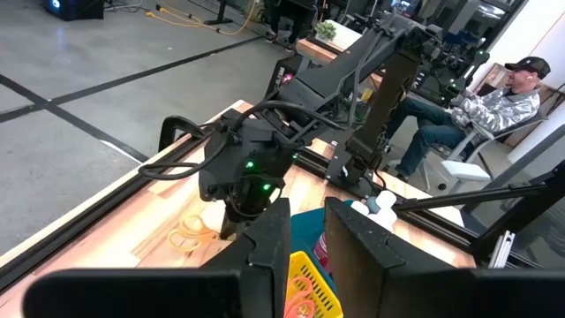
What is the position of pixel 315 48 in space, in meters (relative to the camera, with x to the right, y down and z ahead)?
(0.207, -0.752, 1.886)

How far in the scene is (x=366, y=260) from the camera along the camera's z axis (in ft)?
0.217

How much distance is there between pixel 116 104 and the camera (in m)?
2.150

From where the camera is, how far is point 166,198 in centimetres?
52.7

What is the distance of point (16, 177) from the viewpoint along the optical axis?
1418 millimetres

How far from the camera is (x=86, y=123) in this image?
187.8 centimetres

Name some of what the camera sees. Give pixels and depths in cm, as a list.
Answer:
- orange-handled scissors (191,234): 48.1 cm

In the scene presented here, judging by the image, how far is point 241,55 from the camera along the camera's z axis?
389.8 centimetres

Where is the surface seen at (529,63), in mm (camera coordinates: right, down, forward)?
(1584, -638, 1827)

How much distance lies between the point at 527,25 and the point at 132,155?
5022 mm

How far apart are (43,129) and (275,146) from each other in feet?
6.560

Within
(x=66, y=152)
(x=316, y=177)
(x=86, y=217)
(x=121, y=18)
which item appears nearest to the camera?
(x=86, y=217)

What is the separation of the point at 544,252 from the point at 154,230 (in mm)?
1633

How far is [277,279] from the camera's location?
0.062 metres

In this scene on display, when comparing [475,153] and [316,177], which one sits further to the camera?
[475,153]

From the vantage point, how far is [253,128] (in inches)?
12.93

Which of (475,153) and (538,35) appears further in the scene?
(538,35)

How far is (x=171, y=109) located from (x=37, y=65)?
1.043 m
